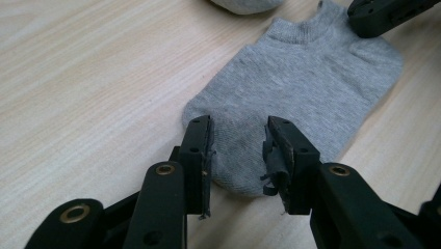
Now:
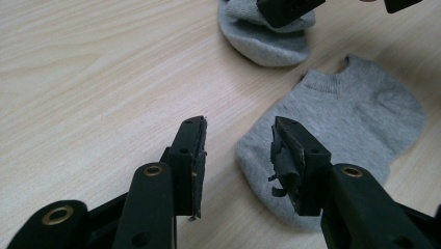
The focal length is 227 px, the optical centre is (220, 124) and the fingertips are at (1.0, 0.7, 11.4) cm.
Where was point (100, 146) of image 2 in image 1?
[37, 117]
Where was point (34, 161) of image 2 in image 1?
out of view
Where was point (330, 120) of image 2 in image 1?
[294, 74]
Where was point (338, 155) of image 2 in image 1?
[301, 109]
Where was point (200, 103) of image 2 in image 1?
[153, 63]
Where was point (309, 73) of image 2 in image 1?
[274, 22]
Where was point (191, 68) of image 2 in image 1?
[145, 26]
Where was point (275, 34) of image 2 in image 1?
out of view
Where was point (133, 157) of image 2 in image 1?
[76, 125]
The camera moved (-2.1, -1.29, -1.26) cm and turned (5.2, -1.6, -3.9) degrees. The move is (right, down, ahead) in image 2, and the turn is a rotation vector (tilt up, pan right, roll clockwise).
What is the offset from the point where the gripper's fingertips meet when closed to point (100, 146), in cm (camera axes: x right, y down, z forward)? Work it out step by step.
In image 1: (37, 117)
Lens distortion: small
Corrected for the turn = (37, 117) rotated by (-5.2, 1.6, 3.9) degrees = (48, 126)
Parallax in x = 48 - 100 = -52 px
Pixels from centre = 48 - 220 = -172 px
Depth = (focal length * move right - pixels from centre * move ahead) / parallax = (227 * (-2.1) - (-172) * (-1.26)) / (-52) = (-476.7 - 216.72) / (-52) = -693.42 / (-52) = 13.3 cm
Right of the camera = (x - centre x) * depth / focal length = (100 - 220) * 13.3 / 227 = -7.0 cm
Down from the camera = (y - centre y) * depth / focal length = (146 - 124) * 13.3 / 227 = 1.3 cm
From the fingertips = (right, down, depth) - fingertips = (-7.0, 1.3, 13.3) - (1.0, 0.7, 11.4) = (-8.0, 0.6, 1.9) cm
Between the fingers? no
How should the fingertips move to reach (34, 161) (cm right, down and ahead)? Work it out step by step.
In image 1: out of view, so can't triangulate
Estimated depth: about 12.3 cm
Right of the camera = (x - centre x) * depth / focal length = (34 - 220) * 12.3 / 227 = -10.1 cm
Down from the camera = (y - centre y) * depth / focal length = (161 - 124) * 12.3 / 227 = 2.0 cm
From the fingertips = (right, down, depth) - fingertips = (-10.1, 2.0, 12.3) - (1.0, 0.7, 11.4) = (-11.1, 1.3, 0.9) cm
Between the fingers? no
